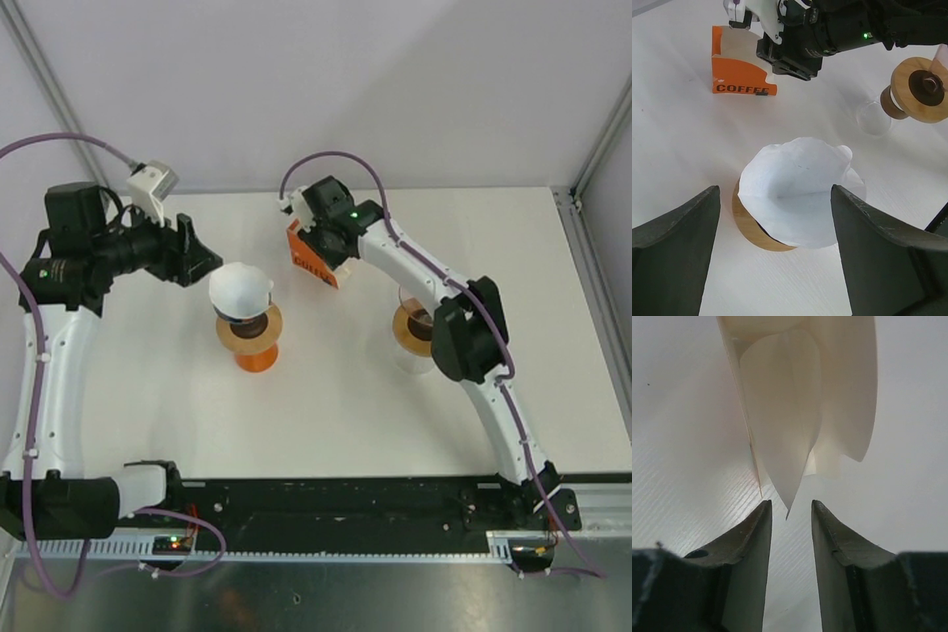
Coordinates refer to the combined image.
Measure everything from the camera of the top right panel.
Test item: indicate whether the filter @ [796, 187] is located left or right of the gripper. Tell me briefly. For alignment with the filter @ [796, 187], the direction of travel is right.
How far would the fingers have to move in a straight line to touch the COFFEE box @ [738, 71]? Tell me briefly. From the fingertips, the distance to the COFFEE box @ [738, 71] comes to 33.5 cm.
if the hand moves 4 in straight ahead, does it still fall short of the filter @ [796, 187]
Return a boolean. False
